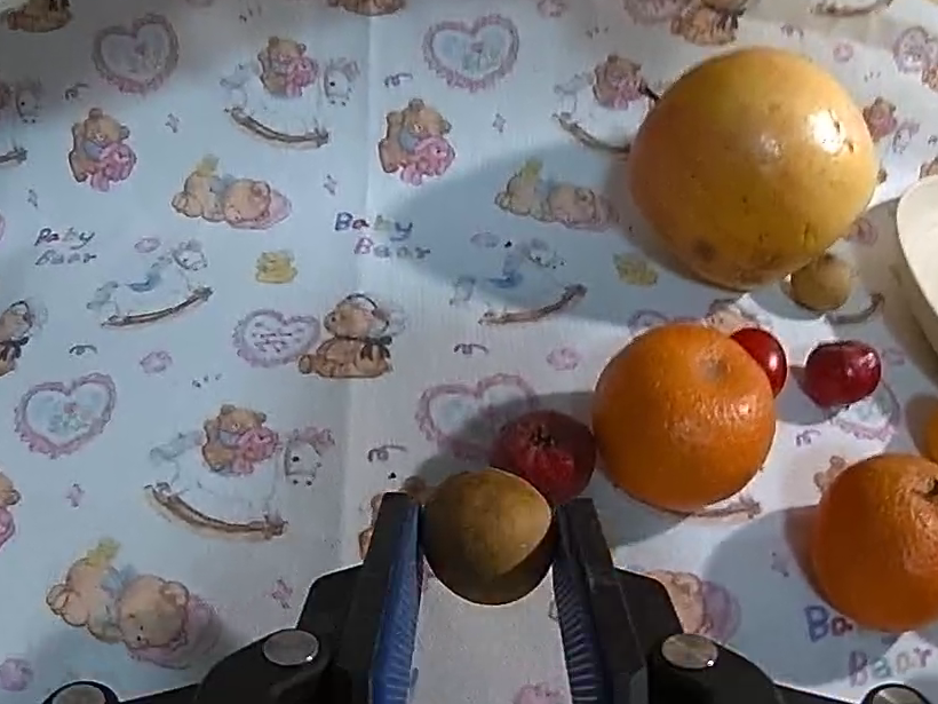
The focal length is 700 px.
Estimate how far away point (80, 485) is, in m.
0.18
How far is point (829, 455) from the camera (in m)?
0.20
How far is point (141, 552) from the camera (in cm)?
16.5
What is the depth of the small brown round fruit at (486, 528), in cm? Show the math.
Actual span ≈ 2.3 cm
Endpoints: (486, 469), (486, 603)
Span in pixels = 603 - 469 = 134 px
Distance from the camera = focal length * actual span / span in pixels = 700 * 2.3 / 134 = 12.0 cm
